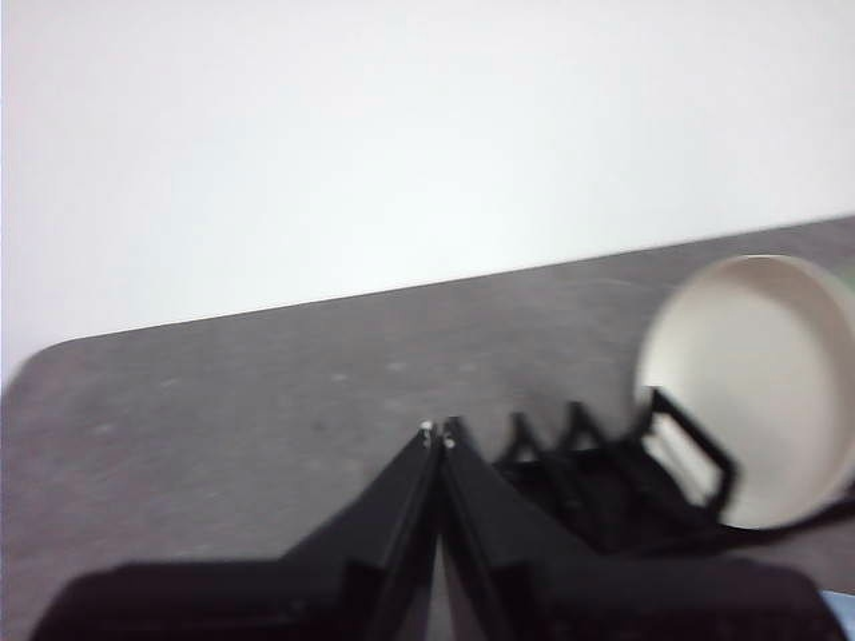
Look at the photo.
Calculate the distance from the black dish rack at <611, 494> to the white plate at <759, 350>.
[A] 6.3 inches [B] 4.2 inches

A

